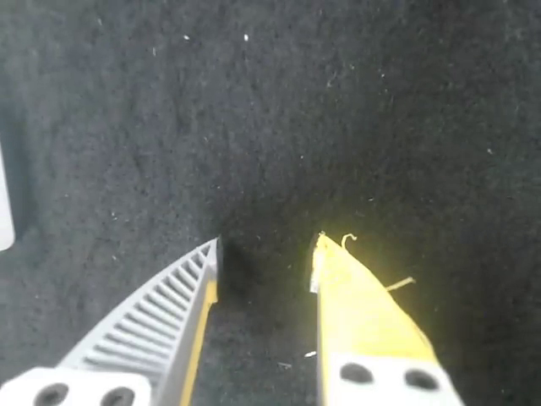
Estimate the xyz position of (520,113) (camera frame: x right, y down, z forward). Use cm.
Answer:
(8.5, -2.8, 12.7)

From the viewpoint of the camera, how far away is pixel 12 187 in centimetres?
12.6

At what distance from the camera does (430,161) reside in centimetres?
12.7

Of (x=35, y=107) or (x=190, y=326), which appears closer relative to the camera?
(x=190, y=326)

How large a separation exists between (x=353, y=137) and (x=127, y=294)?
9.1 centimetres

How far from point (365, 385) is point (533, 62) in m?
0.119

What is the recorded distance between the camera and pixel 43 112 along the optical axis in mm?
125

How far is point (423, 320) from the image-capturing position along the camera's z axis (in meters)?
0.130

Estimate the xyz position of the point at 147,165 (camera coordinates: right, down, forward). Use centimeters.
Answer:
(-3.7, -1.1, 12.6)

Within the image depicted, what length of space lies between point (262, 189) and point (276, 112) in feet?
0.083

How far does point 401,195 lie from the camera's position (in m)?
0.128

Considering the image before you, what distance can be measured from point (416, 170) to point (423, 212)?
0.047 feet

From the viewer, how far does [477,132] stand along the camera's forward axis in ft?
0.416

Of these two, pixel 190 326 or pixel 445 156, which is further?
pixel 445 156

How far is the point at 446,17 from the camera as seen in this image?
12.5 cm

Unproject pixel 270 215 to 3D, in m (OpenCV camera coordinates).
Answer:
(0.003, 0.006, 0.128)

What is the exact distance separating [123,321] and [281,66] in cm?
8.8

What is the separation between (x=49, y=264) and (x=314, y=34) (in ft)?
0.378

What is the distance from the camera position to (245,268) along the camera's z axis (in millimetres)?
129

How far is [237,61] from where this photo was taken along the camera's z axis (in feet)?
0.409
